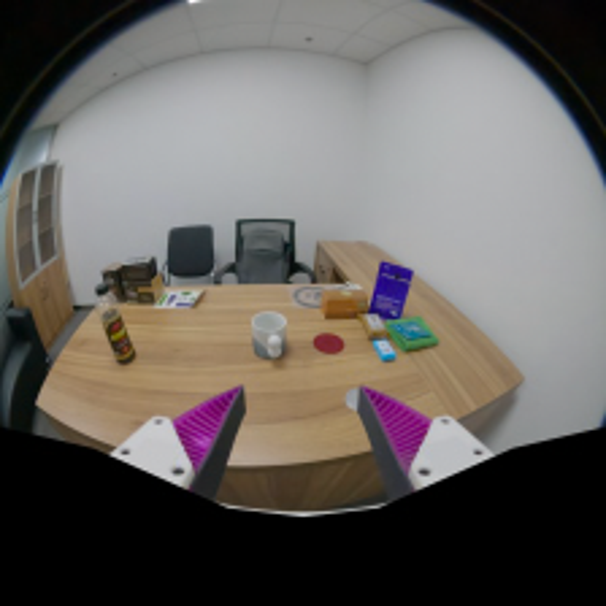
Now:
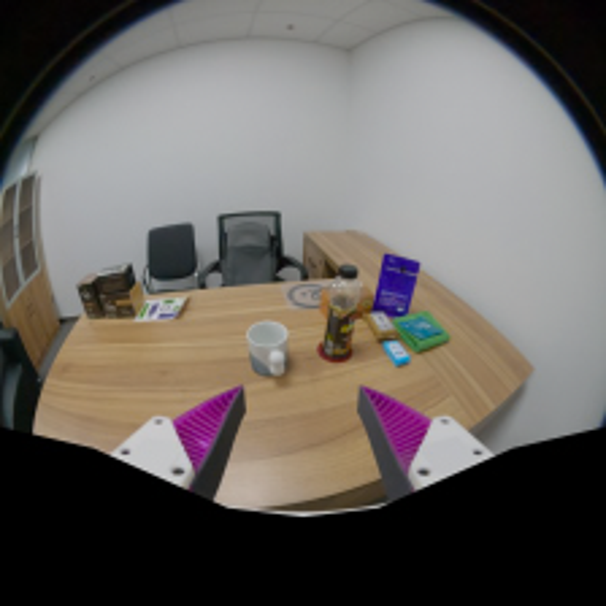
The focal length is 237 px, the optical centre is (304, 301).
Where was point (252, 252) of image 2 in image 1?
[266, 257]
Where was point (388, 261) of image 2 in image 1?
[383, 268]
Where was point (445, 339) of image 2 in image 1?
[433, 342]
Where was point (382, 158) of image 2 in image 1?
[393, 172]
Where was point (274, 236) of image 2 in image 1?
[288, 243]
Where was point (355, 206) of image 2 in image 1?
[367, 218]
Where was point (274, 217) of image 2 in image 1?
[289, 225]
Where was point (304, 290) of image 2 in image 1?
[308, 292]
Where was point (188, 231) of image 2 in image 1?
[207, 233]
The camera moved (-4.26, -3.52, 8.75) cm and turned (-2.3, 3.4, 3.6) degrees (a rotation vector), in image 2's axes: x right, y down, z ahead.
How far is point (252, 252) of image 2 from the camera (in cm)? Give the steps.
Same point in image 1: (266, 257)
Lens distortion: small
Corrected for the turn = (266, 257) rotated by (2.3, -3.4, -3.6) degrees = (248, 249)
Shift in x = 248 - 252 = -4 px, too small to triangulate
Depth ≈ 139.2 cm
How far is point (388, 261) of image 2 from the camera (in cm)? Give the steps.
Same point in image 1: (383, 268)
Lens distortion: small
Corrected for the turn = (383, 268) rotated by (2.3, -3.4, -3.6) degrees = (366, 254)
Shift in x = 366 - 388 = -22 px
Pixels from centre = 366 - 304 = 62 px
Depth = (focal length * move right - pixels from centre * move ahead) / shift = (237 * (-4.26) - 62 * 8.75) / (-22) = (-1009.62 - 542.5) / (-22) = -1552.12 / (-22) = 70.6 cm
